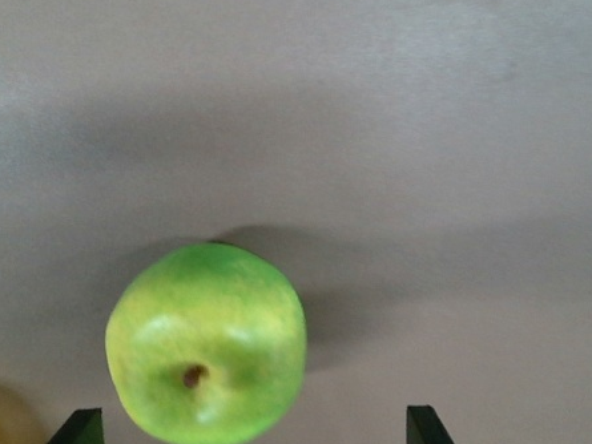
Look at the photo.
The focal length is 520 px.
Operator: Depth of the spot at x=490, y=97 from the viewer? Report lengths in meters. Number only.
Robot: 0.227
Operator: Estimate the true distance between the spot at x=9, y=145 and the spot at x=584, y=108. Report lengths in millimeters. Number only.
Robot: 260
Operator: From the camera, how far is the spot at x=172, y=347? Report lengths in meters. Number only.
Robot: 0.186
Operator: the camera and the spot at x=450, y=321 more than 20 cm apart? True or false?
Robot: True.
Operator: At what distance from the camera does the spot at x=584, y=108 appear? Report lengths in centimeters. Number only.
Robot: 22.8
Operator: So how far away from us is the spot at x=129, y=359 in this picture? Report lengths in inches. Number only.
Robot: 7.5
